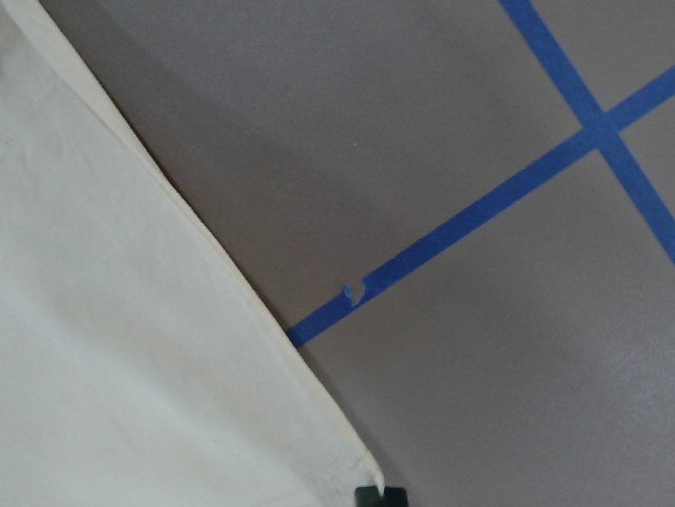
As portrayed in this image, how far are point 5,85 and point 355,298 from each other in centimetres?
19.6

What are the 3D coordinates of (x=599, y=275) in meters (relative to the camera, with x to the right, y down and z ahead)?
(0.114, 0.010, 0.212)

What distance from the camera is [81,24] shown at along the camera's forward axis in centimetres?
22.6

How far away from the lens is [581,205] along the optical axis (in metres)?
0.210

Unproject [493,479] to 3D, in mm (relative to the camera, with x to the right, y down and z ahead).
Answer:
(72, 106, 228)

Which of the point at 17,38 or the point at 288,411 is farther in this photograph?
the point at 17,38

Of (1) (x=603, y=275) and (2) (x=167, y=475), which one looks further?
(2) (x=167, y=475)

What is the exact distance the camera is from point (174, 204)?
0.227 m

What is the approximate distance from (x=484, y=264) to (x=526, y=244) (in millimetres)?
20

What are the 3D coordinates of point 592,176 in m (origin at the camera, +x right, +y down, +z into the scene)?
(0.108, -0.032, 0.208)

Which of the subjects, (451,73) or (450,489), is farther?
(450,489)

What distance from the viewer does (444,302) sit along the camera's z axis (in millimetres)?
222

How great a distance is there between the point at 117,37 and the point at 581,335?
250 millimetres

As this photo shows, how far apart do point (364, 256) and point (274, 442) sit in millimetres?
90

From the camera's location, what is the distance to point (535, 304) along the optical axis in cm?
21.7

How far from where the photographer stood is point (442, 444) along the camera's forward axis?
0.229 m

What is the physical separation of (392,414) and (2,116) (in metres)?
0.235

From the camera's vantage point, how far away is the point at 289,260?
228 mm

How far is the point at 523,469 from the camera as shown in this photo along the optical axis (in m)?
0.226

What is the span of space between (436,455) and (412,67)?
0.583ft

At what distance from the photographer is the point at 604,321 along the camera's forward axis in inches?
8.44
